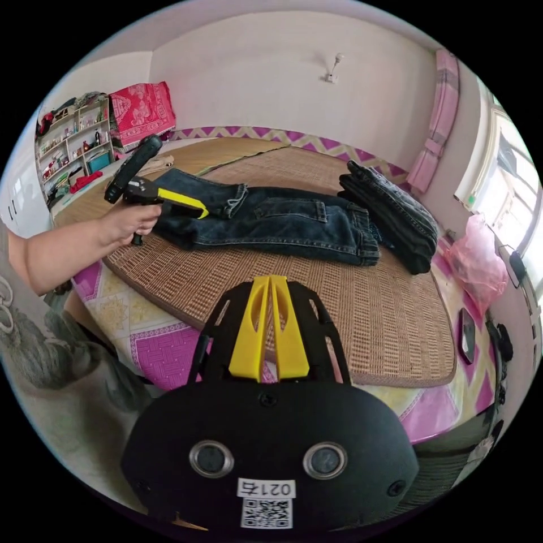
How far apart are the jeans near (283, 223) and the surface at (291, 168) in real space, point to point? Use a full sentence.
The distance from the jeans near (283, 223) to the surface at (291, 168) is 0.911 metres.
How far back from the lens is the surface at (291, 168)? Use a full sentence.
Relative to the camera, the surface at (291, 168) sits at a depth of 1.046 metres.
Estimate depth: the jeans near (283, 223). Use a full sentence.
The distance between the lens and the jeans near (283, 223) is 0.432 metres.
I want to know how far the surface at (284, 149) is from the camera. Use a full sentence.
The depth at the surface at (284, 149) is 1.675 metres.
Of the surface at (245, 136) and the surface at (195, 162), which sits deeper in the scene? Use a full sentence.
Looking at the surface at (245, 136) and the surface at (195, 162), the one further back is the surface at (245, 136).
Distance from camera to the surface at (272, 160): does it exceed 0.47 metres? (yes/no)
Yes.
